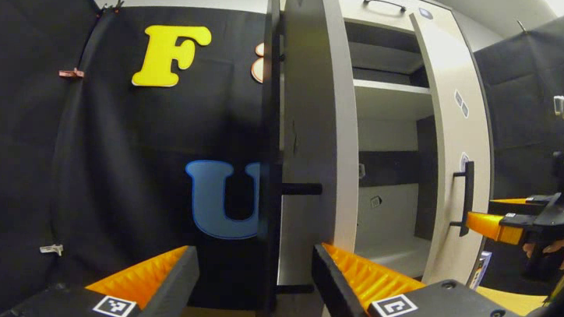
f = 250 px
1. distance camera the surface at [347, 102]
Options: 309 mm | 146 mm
146 mm
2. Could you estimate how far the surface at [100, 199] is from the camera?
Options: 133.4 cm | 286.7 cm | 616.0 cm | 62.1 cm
62.1 cm
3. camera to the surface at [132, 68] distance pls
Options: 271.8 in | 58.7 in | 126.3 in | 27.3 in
27.3 in
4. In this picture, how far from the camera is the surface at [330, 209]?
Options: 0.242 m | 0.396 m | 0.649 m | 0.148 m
0.148 m
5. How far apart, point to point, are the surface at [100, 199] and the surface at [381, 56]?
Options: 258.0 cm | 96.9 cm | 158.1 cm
96.9 cm
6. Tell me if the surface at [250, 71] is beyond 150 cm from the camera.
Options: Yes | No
No
